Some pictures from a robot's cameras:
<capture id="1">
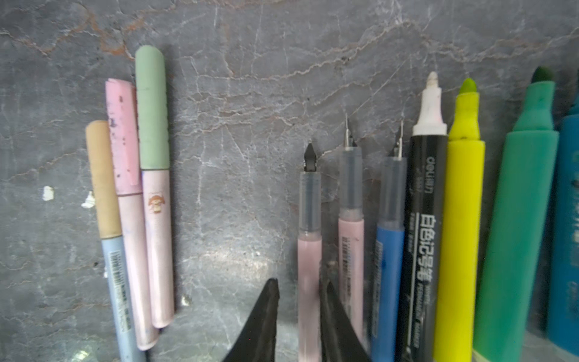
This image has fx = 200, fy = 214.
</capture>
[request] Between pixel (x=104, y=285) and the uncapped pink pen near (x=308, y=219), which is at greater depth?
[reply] pixel (x=104, y=285)
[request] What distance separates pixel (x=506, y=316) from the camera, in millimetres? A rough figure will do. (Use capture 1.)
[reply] 84
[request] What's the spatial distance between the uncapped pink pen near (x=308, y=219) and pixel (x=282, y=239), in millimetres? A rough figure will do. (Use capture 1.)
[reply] 22
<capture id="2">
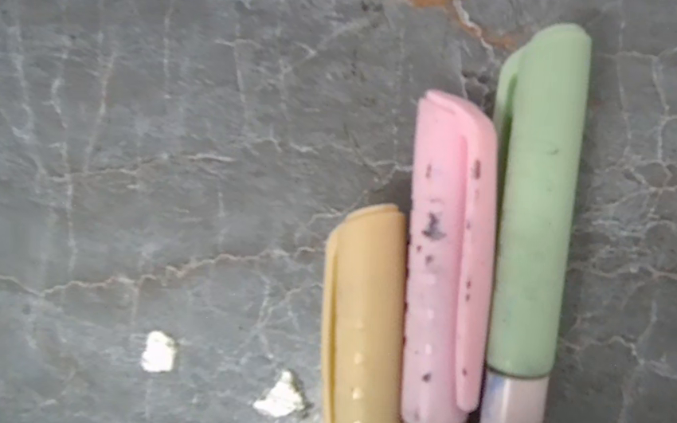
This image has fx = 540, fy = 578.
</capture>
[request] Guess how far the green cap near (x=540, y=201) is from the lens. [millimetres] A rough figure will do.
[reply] 88
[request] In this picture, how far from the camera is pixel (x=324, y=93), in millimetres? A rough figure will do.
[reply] 120
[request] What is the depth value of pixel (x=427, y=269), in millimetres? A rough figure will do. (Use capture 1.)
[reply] 86
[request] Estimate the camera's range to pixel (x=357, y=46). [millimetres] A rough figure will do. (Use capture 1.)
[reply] 101
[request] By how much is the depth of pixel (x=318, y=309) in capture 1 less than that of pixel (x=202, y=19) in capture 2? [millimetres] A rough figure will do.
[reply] 35
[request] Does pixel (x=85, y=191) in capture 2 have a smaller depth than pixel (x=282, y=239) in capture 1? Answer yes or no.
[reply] No.
